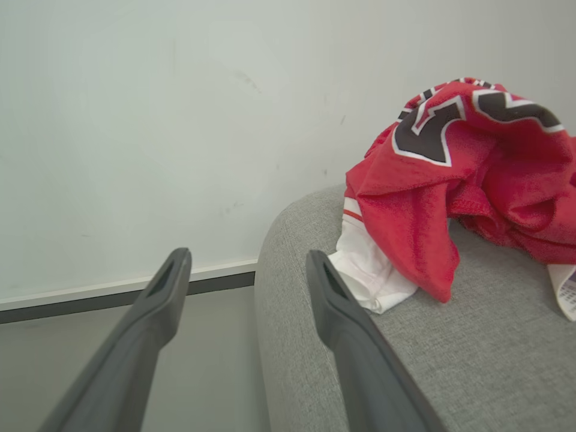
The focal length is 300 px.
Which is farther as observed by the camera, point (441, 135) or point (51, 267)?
point (51, 267)

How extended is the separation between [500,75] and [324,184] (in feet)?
1.159

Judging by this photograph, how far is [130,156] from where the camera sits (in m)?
0.483

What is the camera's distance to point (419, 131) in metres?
0.171

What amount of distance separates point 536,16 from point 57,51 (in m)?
0.752

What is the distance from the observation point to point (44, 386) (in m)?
0.451

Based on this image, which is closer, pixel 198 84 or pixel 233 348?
pixel 198 84

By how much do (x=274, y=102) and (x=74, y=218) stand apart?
0.426 m

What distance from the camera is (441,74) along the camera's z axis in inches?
21.22

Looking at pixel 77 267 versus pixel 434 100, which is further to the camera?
pixel 77 267

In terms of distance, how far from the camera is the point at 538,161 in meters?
0.160

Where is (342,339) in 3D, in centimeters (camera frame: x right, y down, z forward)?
(1.4, 3.3, 7.7)

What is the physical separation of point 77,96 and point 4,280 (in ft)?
1.445

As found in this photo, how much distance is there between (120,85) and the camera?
0.432 metres

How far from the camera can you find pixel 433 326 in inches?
6.34

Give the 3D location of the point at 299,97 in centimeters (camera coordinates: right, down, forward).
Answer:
(1.6, -19.6, 50.5)

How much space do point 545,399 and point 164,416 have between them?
0.493 meters

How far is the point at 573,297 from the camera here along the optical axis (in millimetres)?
155

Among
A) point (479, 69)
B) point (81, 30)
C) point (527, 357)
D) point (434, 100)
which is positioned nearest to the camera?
point (527, 357)

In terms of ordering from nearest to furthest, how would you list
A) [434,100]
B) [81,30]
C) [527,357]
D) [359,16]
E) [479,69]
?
[527,357] → [434,100] → [81,30] → [359,16] → [479,69]

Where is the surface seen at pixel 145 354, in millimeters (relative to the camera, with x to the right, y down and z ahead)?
(-36, 35, 66)

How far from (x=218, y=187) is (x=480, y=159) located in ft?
1.454

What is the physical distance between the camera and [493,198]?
6.92 inches
